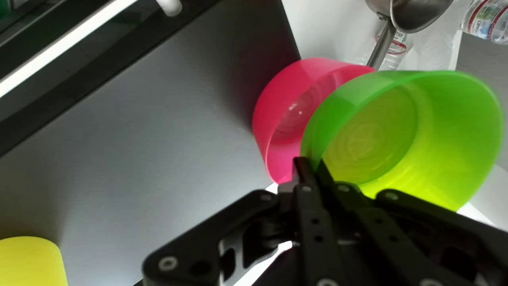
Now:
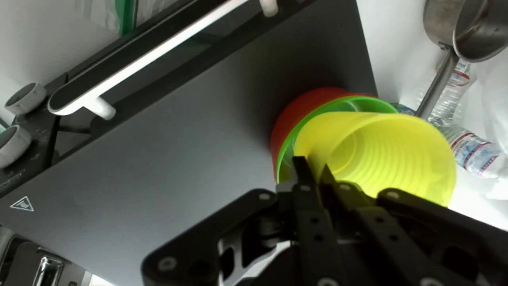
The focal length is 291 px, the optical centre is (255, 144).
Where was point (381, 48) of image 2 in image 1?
[320, 18]
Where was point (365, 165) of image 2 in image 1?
hidden
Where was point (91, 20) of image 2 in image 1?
out of view
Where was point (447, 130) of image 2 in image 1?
hidden
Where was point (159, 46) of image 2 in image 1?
[16, 71]
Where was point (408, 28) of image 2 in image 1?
out of view
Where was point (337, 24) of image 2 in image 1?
[258, 21]
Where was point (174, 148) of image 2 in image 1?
[76, 180]
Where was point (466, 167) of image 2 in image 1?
hidden
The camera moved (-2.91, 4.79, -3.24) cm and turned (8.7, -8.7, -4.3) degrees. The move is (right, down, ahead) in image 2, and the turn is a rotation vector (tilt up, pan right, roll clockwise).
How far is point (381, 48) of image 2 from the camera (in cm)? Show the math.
Match in image 1: (320, 18)
Lens distortion: small
Without the rotation = (320, 18) rotated by (-8.7, 8.7, 4.3) degrees = (371, 70)
Shift in y = 70 − 48 = 22 px
Pixels from centre = 70 − 144 = -74 px
Depth = (focal length × move down − pixels from centre × move ahead) / shift = (291 × 4.79 − (-74) × (-3.24)) / 22 = (1393.89 − 239.76) / 22 = 1154.13 / 22 = 52.5 cm
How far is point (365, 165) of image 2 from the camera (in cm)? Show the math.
Match in image 1: hidden, so can't triangulate
Estimated depth ≈ 21.9 cm
